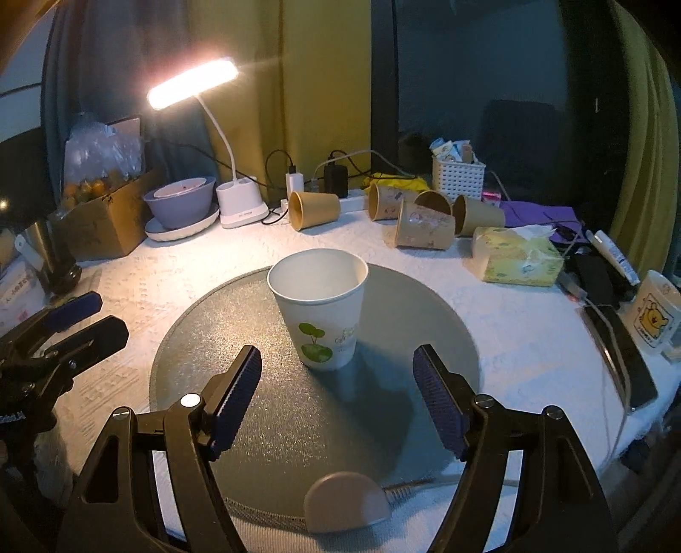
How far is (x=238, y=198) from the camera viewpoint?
49.9cm

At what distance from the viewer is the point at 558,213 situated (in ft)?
1.308

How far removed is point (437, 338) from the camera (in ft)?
0.763

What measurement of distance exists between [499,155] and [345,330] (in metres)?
0.774

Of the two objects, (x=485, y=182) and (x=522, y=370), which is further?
(x=485, y=182)

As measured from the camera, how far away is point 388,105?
0.487 m

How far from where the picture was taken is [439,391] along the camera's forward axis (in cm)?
8.4

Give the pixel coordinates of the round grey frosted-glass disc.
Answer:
[256, 426]

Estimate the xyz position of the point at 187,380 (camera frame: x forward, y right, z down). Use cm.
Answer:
(19.7, -13.7, 9.3)

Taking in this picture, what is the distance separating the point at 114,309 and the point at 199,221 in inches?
10.40

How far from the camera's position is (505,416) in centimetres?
6.1

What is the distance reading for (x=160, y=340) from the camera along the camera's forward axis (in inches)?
9.31

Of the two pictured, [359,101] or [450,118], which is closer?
[359,101]

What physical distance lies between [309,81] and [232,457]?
572mm

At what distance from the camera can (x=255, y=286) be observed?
316 millimetres

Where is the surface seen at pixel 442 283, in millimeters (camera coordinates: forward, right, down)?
(310, 131, 8)

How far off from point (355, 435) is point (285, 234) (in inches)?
14.12

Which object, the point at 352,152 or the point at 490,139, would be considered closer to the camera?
the point at 352,152
